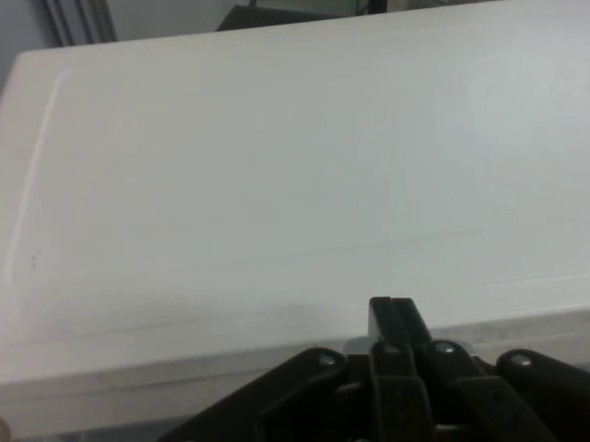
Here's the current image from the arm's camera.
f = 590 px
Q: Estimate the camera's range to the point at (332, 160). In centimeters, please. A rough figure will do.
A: It's roughly 30 centimeters from the lens.
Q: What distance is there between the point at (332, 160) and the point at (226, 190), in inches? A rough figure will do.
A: I get 2 inches.
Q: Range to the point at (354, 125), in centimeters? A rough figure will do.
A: 32 centimeters from the camera.
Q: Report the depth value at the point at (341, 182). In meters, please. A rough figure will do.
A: Maybe 0.29 meters.
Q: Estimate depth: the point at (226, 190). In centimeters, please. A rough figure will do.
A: Looks like 29 centimeters.
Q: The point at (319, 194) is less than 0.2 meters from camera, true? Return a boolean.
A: False
